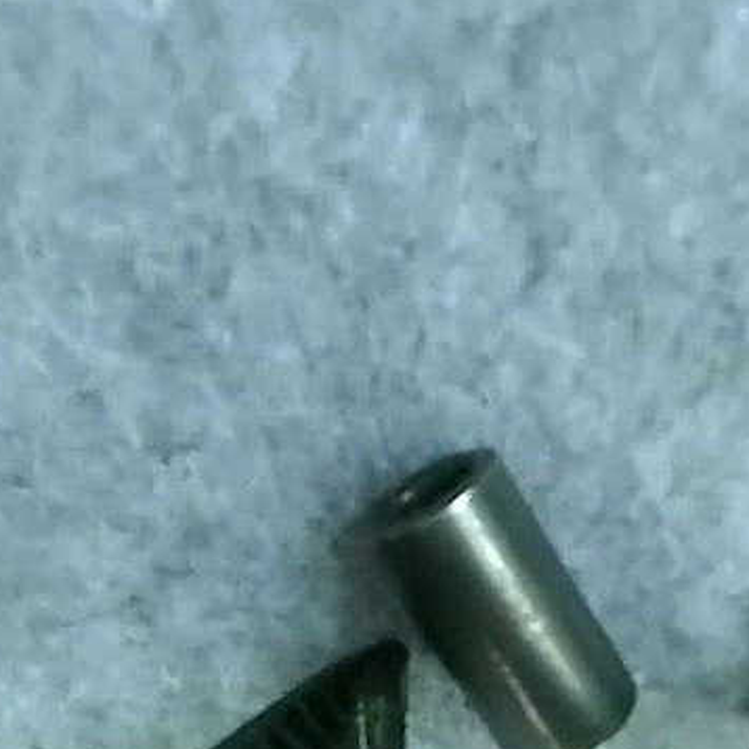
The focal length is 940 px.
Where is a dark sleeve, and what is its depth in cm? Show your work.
Position in the image: (508, 607)
Opposite edges: (436, 652), (568, 573)
Apparent size = √((568 − 436)² + (652 − 573)²) = 154 px
True size ≈ 1.7 cm
Depth = focal length × true size / apparent size = 940 × 1.7 / 154 = 10.4 cm
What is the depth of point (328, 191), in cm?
9.9
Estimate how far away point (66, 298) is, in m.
0.10
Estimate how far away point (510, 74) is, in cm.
9.5
